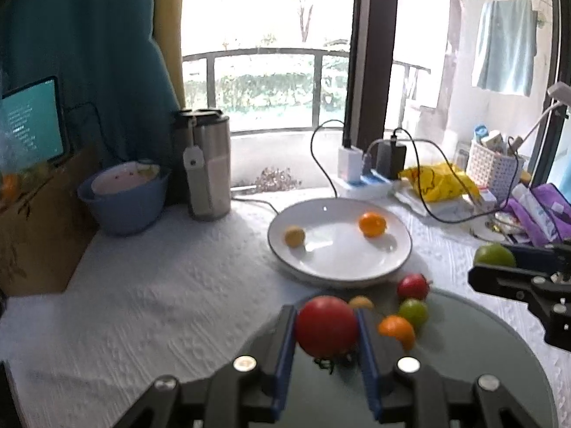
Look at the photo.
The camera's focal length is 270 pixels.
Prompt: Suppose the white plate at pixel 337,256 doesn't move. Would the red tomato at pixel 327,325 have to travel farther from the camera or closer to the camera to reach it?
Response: farther

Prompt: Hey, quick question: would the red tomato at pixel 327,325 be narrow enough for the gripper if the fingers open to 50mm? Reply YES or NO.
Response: YES

